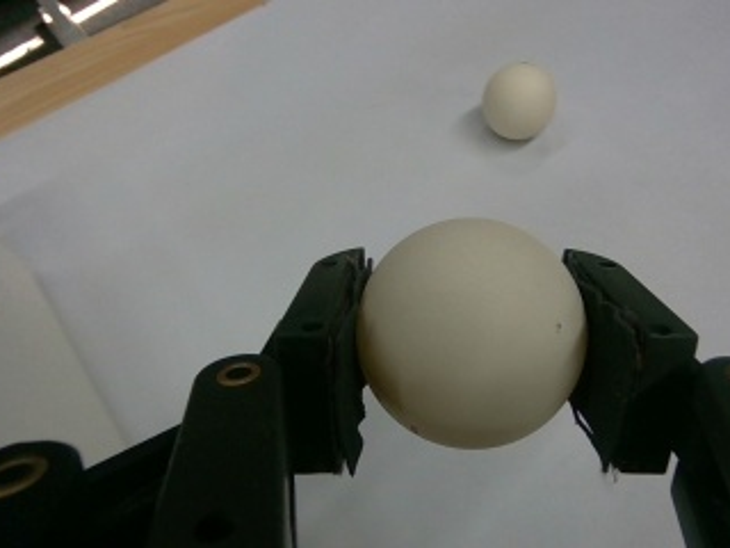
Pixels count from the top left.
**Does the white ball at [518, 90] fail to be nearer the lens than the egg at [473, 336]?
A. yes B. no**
A.

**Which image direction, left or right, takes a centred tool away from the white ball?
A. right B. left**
B.

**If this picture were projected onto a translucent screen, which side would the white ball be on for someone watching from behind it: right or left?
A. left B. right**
A.

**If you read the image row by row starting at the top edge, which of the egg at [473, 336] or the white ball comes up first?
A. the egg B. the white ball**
B.

